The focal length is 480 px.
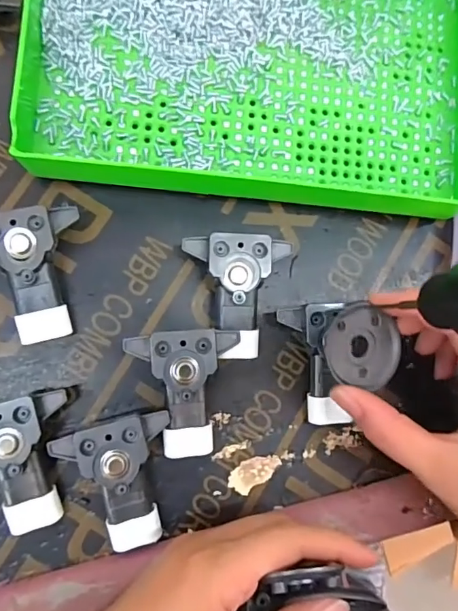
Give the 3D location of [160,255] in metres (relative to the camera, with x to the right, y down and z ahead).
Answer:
(-0.038, -0.028, 0.269)

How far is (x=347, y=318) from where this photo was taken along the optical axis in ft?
0.777

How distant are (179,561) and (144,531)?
1.78 inches

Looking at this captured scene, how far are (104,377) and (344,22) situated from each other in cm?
24.4

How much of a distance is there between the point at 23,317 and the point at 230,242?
112 mm

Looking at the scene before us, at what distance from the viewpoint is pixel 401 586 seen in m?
0.880

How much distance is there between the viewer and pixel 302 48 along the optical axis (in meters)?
0.275

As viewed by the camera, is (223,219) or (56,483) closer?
(56,483)

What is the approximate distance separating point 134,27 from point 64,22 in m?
0.036

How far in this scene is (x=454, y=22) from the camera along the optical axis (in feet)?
0.964

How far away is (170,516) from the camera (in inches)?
10.11

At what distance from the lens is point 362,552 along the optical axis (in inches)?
8.66

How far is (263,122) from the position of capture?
271 millimetres

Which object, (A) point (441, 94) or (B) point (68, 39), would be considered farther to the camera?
(A) point (441, 94)

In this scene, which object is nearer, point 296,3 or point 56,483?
point 56,483

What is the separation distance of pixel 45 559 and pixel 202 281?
16.4 centimetres

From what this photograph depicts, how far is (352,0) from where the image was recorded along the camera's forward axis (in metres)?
0.284

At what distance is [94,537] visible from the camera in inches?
9.87

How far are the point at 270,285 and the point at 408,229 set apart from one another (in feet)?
0.299

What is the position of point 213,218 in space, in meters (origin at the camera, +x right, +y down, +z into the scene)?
(-0.009, -0.050, 0.277)

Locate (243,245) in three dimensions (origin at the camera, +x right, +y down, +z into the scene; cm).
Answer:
(0.7, -3.1, 24.9)
